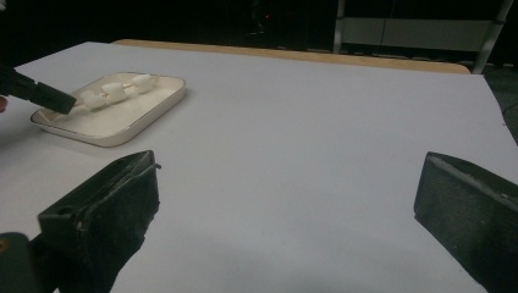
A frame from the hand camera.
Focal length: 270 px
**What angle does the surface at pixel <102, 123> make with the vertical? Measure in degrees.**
about 90°

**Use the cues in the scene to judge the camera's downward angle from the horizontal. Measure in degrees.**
about 38°

